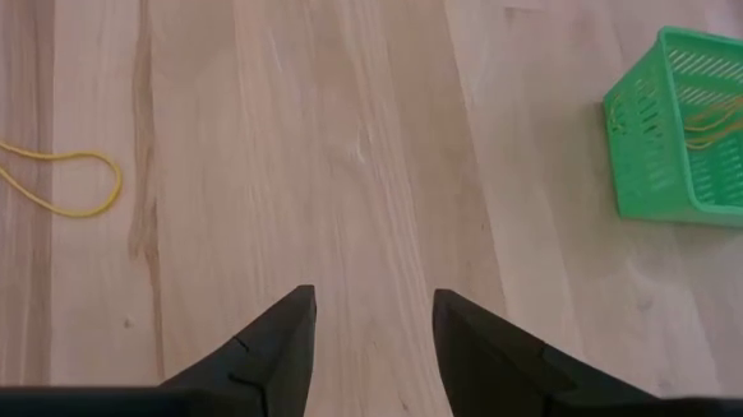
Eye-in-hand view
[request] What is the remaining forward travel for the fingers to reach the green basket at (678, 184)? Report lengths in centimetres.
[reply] 12.4cm.
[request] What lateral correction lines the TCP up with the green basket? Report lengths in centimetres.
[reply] Right 17.4cm.
